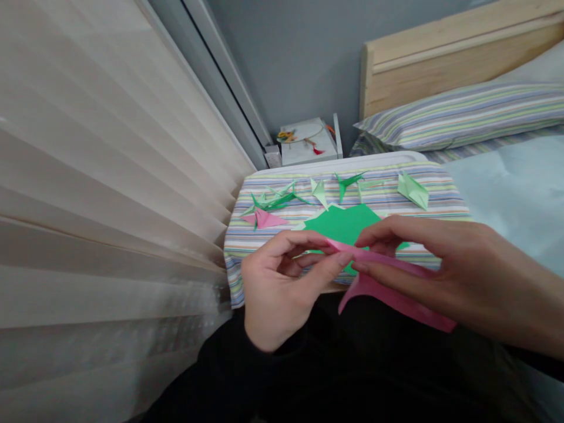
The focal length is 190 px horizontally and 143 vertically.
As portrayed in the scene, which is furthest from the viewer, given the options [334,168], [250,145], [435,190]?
[250,145]

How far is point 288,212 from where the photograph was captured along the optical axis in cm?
44.0

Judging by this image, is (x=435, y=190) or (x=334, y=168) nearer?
(x=435, y=190)

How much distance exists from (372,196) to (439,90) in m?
1.03

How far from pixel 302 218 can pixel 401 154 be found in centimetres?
36.5

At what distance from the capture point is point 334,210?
0.41 m

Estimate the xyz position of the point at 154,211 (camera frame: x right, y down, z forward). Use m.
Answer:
(-0.190, 0.001, 0.281)

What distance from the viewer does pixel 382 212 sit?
0.38 metres

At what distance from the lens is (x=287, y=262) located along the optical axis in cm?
18.5

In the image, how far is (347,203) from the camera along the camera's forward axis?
42.1 centimetres

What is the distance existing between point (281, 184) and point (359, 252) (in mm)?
397

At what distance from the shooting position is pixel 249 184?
0.56 m

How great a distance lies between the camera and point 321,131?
92.5 centimetres

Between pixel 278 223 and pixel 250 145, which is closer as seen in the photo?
pixel 278 223

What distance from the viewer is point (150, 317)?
0.29 meters

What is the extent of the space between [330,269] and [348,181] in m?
0.36

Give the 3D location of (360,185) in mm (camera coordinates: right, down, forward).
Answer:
(183, -79, 430)

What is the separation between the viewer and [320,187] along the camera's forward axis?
16.81 inches

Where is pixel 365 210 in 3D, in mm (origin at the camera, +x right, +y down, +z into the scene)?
(180, -2, 395)

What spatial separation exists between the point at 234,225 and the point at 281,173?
0.24m

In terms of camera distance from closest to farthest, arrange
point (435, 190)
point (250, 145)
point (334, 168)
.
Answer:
point (435, 190)
point (334, 168)
point (250, 145)

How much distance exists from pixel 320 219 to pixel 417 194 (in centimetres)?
20.7

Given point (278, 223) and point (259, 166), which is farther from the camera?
point (259, 166)
